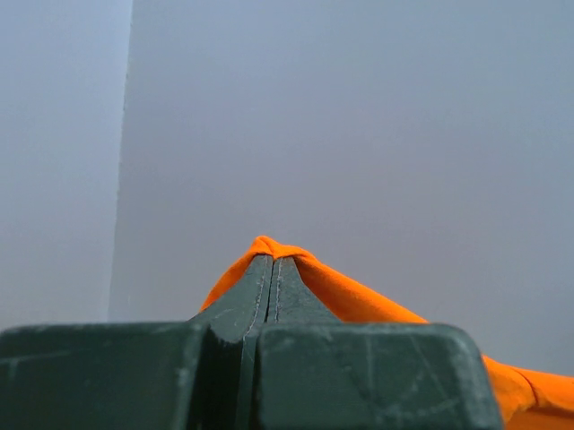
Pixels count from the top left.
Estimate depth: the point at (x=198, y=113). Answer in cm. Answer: 55.3 cm or so.
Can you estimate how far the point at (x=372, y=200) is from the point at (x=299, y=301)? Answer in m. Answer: They're about 0.532 m apart.
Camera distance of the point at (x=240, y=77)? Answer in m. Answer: 0.526 m or so.
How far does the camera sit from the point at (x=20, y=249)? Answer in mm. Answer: The camera is 395 mm from the point at (x=20, y=249).
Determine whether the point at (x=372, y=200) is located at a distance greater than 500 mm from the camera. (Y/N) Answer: Y
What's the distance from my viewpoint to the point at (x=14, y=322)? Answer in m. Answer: About 0.431 m from the camera.
